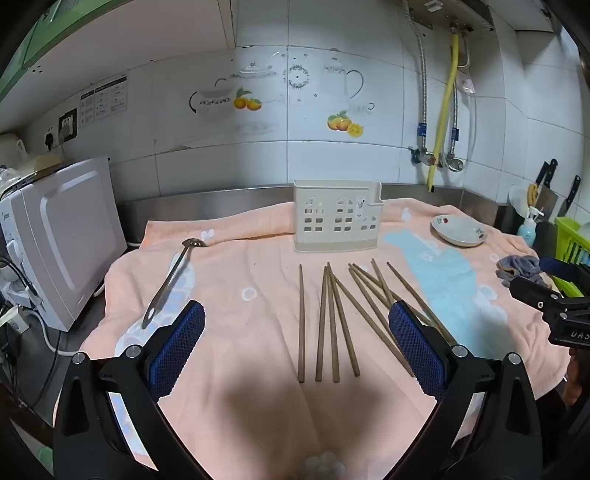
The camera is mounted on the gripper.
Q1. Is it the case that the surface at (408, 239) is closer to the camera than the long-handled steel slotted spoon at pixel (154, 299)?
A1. No

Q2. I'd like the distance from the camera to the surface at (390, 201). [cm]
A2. Close to 59.5 cm.

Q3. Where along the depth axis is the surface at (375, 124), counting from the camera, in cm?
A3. The depth is 52.6 cm.

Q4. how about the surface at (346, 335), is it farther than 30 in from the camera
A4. No

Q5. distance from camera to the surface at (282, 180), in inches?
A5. Approximately 21.7 in.

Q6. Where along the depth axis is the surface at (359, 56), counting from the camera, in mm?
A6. Roughly 431 mm from the viewpoint.

